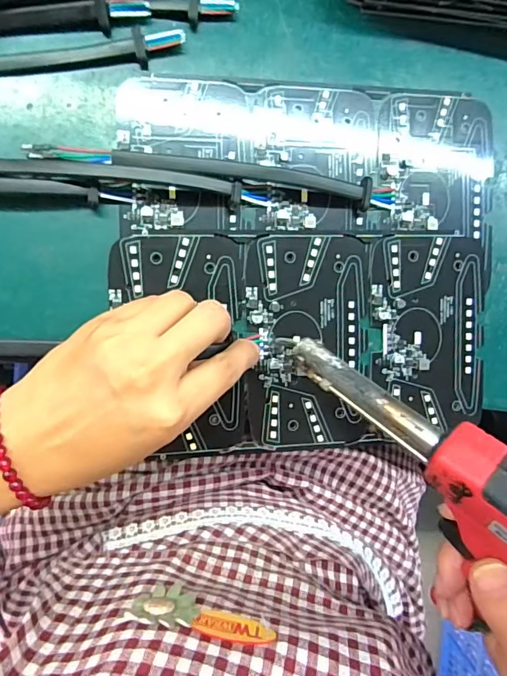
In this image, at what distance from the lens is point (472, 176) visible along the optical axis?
29.8 centimetres

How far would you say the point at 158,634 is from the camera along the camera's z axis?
20.9 cm

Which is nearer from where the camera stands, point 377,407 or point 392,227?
point 377,407

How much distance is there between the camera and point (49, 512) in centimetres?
37.0

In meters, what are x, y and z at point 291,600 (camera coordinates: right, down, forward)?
(0.023, 0.159, 0.278)

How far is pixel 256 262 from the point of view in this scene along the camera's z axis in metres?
0.278

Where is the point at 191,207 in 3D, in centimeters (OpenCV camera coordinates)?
(-3.7, -7.8, 27.3)

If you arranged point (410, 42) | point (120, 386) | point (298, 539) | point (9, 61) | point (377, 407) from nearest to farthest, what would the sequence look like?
point (120, 386)
point (377, 407)
point (9, 61)
point (410, 42)
point (298, 539)

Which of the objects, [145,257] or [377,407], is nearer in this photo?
[377,407]

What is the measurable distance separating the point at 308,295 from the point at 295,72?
0.136 m

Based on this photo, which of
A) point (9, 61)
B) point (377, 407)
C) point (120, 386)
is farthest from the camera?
point (9, 61)

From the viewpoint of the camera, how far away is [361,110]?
0.937 ft

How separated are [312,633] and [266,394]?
0.128 metres

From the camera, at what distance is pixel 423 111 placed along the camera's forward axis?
29.2 centimetres

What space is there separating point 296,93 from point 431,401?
0.696 feet

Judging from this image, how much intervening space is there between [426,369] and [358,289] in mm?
68

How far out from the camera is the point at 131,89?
0.872 ft

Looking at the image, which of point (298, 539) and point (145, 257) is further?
point (298, 539)

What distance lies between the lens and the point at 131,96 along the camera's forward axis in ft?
0.872

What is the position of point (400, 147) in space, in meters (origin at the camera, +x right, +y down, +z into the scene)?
(0.093, -0.121, 0.290)

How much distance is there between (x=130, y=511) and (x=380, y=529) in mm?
227

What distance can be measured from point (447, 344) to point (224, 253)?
156 mm

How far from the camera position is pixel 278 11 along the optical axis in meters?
0.276
